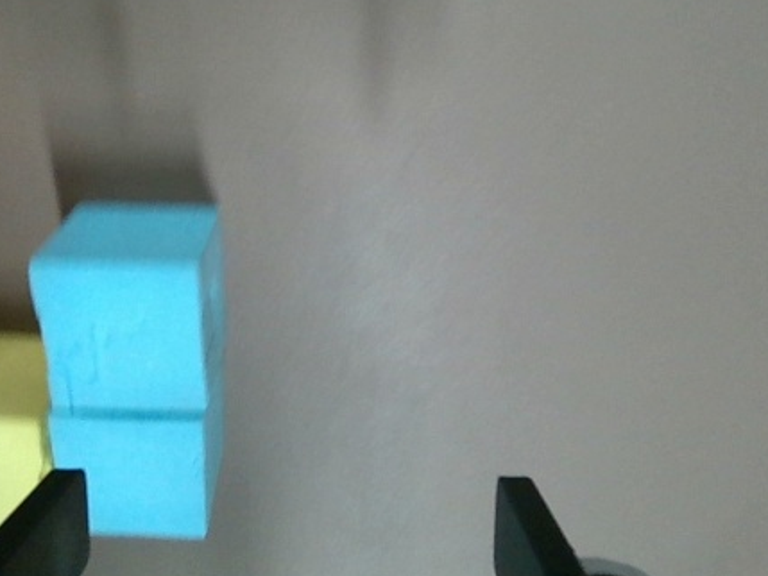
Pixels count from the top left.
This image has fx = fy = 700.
Question: Should the gripper be moved down or up in the picture so that it moves away from the light blue block @ column 126, row 281?
Answer: Down.

Question: which way from the gripper is the light blue block @ column 126, row 281 in the image, left or right?
Answer: Left.

